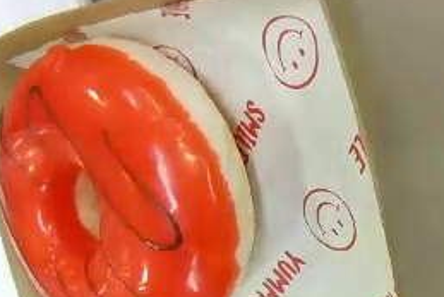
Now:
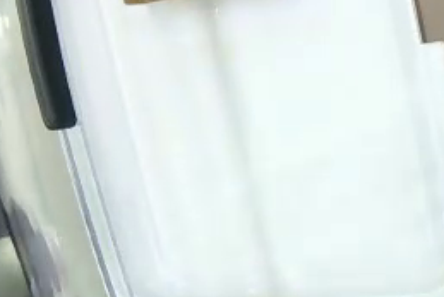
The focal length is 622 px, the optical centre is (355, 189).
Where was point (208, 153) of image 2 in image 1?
out of view
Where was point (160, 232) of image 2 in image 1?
out of view
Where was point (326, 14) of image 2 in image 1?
out of view
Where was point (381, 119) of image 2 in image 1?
hidden
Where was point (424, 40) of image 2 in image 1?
hidden
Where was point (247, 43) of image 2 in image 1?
out of view
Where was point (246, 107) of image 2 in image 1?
out of view
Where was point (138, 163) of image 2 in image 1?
out of view
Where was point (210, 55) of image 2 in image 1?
out of view
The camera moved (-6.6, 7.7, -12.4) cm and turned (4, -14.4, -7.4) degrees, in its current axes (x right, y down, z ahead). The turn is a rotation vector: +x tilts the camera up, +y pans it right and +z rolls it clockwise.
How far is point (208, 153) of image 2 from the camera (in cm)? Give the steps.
Match in image 1: out of view, so can't triangulate
Estimated depth: about 44.7 cm
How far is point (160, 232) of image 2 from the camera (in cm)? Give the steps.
Match in image 1: out of view, so can't triangulate
Estimated depth: about 48.1 cm
